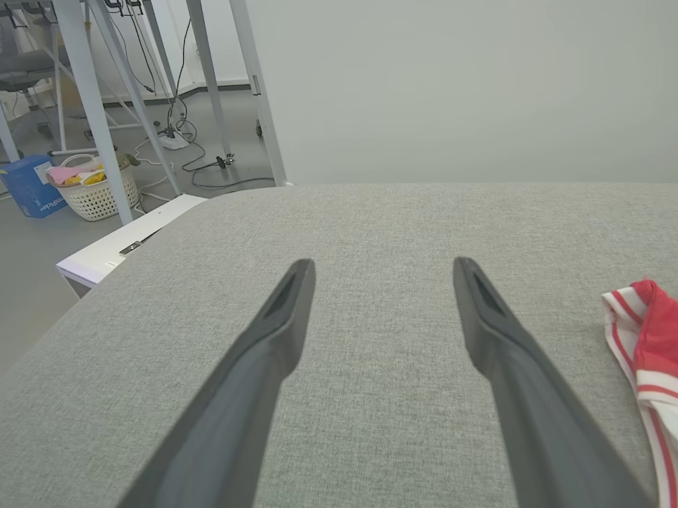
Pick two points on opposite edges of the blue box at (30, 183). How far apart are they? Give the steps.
Actual size ≈ 22.8 cm
Opposite edges: (21, 159), (43, 217)
Apparent size = √((43 − 21)² + (217 − 159)²) = 62 px
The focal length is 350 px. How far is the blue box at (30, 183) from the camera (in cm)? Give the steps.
Depth = focal length × actual size / apparent size = 350 × 22.8 / 62 = 128.7 cm
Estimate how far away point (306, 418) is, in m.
0.199
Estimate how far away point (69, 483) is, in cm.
18.0
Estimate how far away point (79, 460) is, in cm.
19.0
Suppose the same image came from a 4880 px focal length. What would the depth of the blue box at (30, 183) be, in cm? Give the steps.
Depth = focal length × actual size / apparent size = 4880 × 22.8 / 62 = 1794.6 cm
